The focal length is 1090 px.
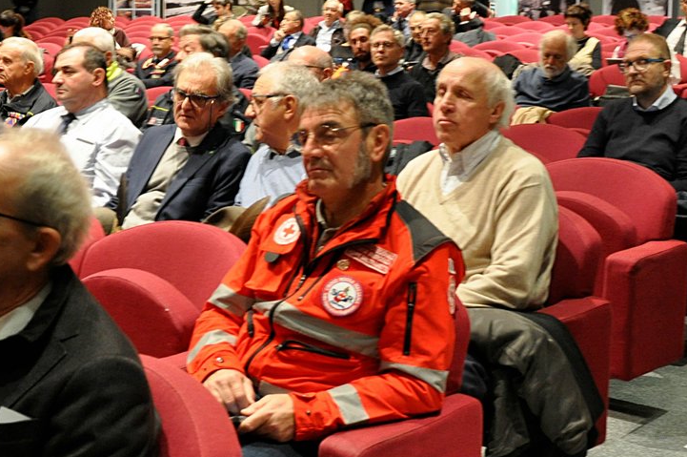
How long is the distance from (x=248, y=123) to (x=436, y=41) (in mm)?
1870

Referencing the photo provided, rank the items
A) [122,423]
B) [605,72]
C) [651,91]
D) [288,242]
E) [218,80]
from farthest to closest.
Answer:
[605,72] > [651,91] > [218,80] > [288,242] > [122,423]

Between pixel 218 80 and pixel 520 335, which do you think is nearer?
pixel 520 335

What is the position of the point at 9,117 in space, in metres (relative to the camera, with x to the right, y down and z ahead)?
(-1.60, -0.53, 5.08)

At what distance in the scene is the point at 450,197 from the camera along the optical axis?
334 centimetres

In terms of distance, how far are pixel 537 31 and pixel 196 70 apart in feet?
28.2

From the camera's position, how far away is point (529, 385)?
9.45ft

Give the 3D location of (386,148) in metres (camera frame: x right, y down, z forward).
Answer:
(0.10, -0.19, 2.59)

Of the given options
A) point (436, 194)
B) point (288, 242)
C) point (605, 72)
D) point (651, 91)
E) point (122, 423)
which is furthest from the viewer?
point (605, 72)

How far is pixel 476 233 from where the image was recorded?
326cm

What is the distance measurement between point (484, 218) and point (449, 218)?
115mm

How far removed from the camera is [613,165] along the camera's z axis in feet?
14.6

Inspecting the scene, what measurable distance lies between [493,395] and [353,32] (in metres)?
4.16

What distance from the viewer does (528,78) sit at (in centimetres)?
743

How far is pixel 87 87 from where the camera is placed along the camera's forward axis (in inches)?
183

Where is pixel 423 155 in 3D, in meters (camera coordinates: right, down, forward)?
(0.25, -0.23, 3.56)

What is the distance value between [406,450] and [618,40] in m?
9.11

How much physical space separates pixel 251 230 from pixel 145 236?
1.02 feet

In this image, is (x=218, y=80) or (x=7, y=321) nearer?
(x=7, y=321)

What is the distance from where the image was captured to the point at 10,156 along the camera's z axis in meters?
1.74

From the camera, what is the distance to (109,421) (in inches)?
62.6

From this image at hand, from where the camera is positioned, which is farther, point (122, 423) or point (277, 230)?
point (277, 230)

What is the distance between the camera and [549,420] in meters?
2.88
